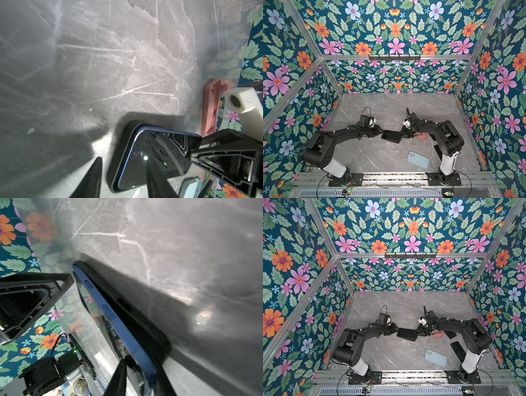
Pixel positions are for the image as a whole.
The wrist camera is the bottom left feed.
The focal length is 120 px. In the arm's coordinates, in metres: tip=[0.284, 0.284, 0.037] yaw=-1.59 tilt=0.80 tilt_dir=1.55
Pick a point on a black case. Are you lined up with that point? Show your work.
Black case: pixel (136, 322)
Spot straight below the gripper: (155, 347)
Offset right in the image ≈ -0.012 m
Offset up in the image ≈ 0.028 m
Image right, in the arm's axes = (cos(yaw), sin(yaw)) = (cos(-1.59), sin(-1.59)) = (-0.019, -1.000)
Image up, in the arm's axes = (-sin(yaw), cos(yaw)) = (1.000, -0.019)
Move = offset right × image right + offset up × image up = -0.012 × (-0.019, -1.000) + 0.028 × (1.000, -0.019) = (0.028, 0.011) m
New position = tip + move = (0.284, 0.284) + (0.028, 0.011) = (0.312, 0.295) m
Length of the move = √(0.028² + 0.011²) = 0.030 m
Lined up (within 0.02 m)? 0.030 ≥ 0.02, so no
